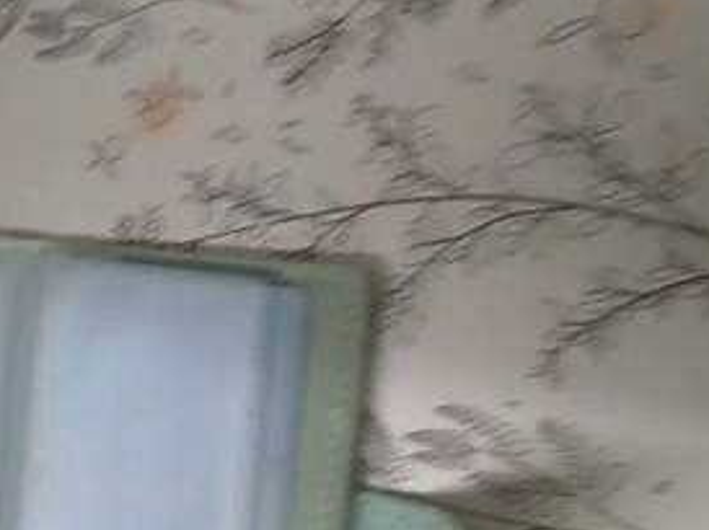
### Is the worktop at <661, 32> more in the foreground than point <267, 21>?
Yes

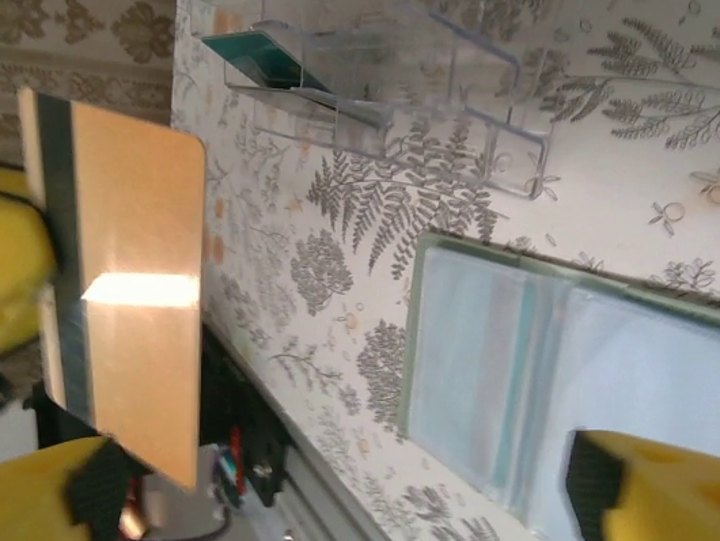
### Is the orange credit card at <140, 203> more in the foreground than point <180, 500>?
Yes

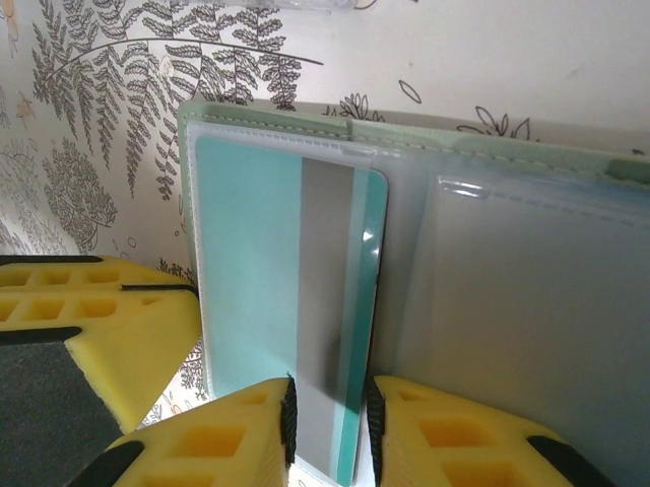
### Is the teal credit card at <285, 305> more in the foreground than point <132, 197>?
Yes

